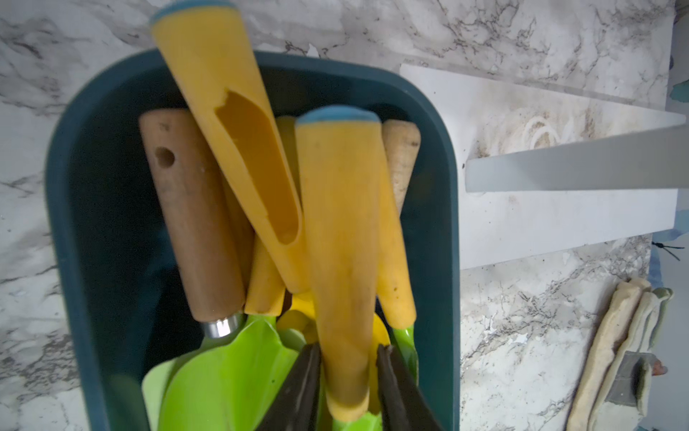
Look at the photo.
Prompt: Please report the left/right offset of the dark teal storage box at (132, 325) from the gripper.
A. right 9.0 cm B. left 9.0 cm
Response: B.

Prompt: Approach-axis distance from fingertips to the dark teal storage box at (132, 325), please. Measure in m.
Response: 0.009 m

